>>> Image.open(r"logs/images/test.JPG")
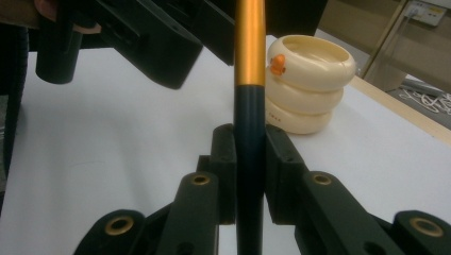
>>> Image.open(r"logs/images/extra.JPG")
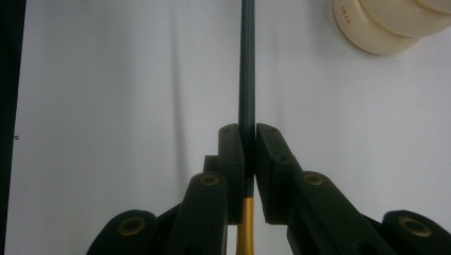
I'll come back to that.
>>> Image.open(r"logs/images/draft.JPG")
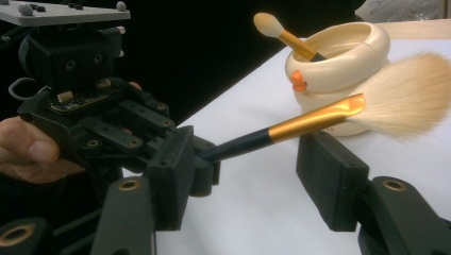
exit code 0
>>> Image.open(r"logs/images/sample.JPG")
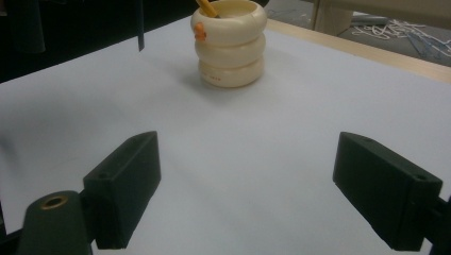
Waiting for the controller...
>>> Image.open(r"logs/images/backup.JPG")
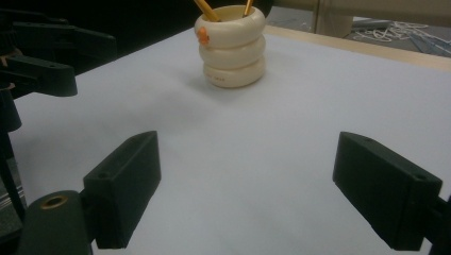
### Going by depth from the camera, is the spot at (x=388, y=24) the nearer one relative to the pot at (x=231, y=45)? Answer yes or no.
no

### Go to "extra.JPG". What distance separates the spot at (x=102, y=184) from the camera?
about 6.8 inches

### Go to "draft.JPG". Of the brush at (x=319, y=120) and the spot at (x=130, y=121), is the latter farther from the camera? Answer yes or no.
yes

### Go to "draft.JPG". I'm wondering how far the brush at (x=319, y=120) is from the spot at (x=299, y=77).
about 6.8 inches

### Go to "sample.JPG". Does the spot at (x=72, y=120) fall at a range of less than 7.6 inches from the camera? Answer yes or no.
no

